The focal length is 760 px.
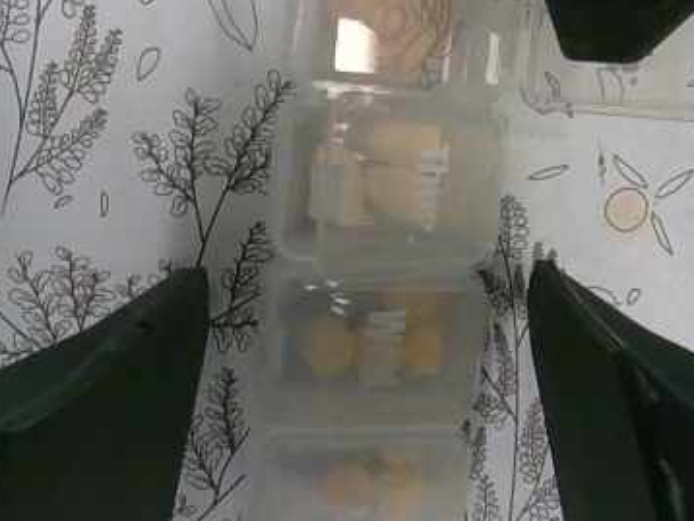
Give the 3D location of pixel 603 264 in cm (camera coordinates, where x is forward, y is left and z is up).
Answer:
(15.7, -5.4, -0.1)

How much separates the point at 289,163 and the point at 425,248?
0.032 m

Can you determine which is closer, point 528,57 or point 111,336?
point 111,336

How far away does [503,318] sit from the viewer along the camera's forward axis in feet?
0.521

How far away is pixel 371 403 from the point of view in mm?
155

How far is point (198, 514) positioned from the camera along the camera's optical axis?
6.50 inches

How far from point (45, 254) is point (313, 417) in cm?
6.2

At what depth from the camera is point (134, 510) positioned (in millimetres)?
112

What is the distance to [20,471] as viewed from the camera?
7.7 cm

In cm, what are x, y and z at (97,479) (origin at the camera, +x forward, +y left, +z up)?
(9.7, 3.0, -2.7)

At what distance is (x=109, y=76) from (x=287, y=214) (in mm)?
44

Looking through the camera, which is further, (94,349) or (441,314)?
(441,314)

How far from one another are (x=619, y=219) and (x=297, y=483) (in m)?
0.084

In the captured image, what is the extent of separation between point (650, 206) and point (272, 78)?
3.22 inches

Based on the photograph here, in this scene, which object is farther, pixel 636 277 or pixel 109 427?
pixel 636 277

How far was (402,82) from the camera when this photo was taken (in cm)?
14.8

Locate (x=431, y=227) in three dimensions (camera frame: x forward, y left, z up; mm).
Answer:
(151, -17, 7)

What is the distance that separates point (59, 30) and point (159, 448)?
8.1 centimetres

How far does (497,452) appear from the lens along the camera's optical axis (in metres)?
0.164

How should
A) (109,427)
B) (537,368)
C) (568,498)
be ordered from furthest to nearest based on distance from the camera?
(537,368), (568,498), (109,427)

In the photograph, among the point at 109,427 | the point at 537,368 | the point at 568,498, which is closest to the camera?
the point at 109,427

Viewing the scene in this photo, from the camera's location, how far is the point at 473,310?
0.506 ft

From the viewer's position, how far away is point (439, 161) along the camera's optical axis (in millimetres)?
149
